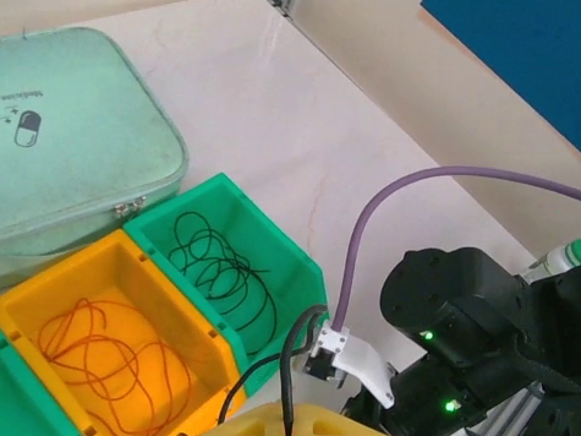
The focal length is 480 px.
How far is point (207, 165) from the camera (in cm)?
58.4
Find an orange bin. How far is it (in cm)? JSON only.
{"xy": [141, 371], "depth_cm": 42.8}
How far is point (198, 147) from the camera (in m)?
0.595
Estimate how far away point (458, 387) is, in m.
0.324
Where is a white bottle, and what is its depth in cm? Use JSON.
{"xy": [565, 257], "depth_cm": 56.3}
